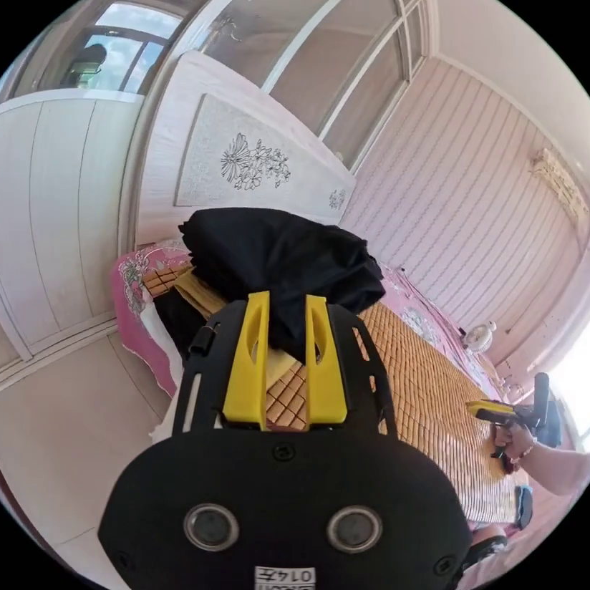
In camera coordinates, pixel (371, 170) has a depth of 180.6 cm.
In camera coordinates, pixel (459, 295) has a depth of 175.3 cm.
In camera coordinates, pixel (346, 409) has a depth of 6.3 cm.
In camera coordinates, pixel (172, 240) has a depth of 56.7 cm.
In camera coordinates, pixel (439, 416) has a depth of 53.9 cm.
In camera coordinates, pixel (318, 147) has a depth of 90.7 cm.
